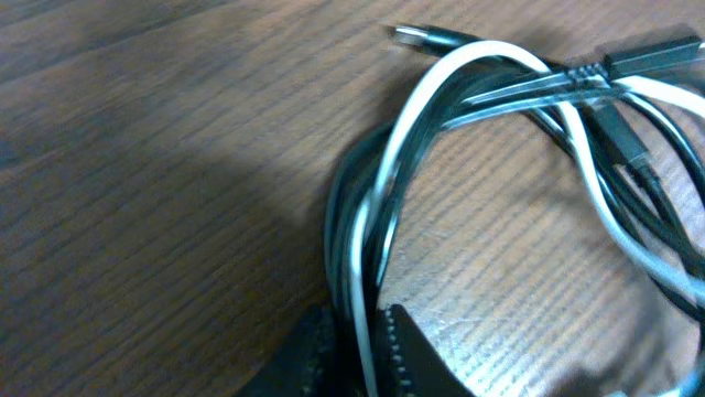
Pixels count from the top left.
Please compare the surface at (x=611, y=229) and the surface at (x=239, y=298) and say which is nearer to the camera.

The surface at (x=239, y=298).

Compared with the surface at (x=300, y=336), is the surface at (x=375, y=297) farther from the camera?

Yep.

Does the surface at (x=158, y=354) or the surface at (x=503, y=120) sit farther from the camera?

The surface at (x=503, y=120).

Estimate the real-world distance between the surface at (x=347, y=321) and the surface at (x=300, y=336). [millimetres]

Around 20 millimeters.

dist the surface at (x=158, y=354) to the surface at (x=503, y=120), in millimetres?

Around 121 millimeters.

